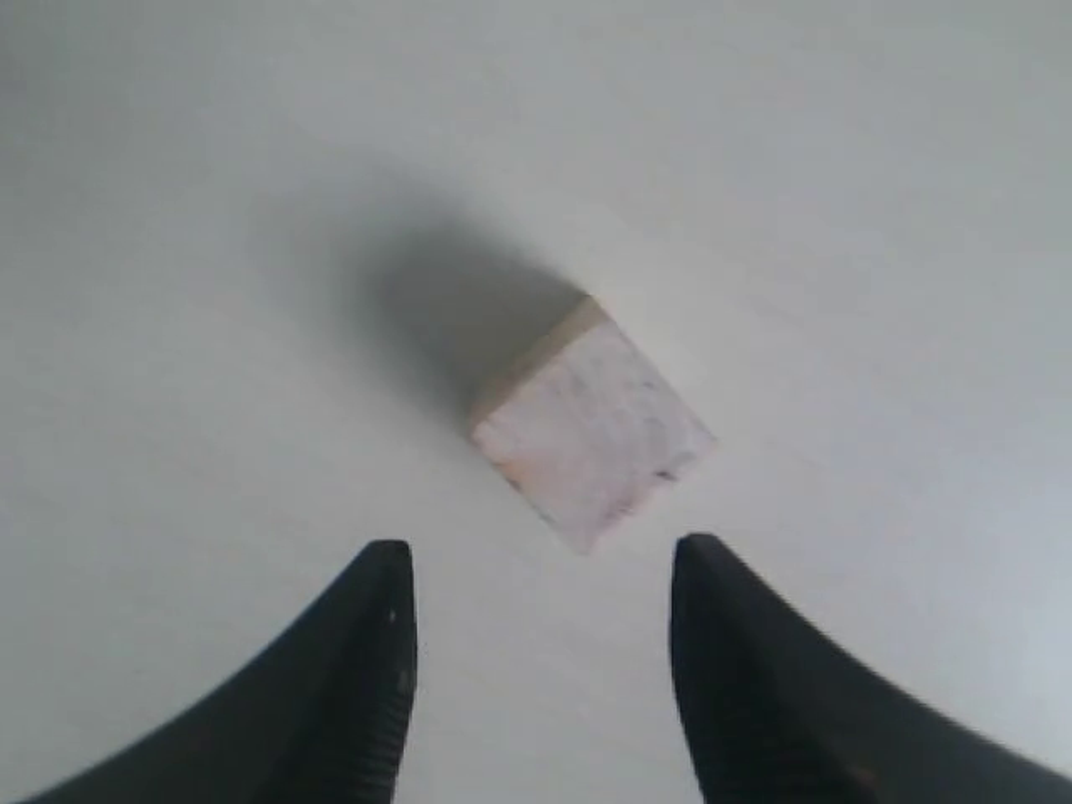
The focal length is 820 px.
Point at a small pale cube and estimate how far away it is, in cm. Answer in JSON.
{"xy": [582, 426], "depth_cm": 17.3}
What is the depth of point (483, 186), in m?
0.200
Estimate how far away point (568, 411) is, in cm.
17.2
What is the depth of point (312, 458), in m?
0.214
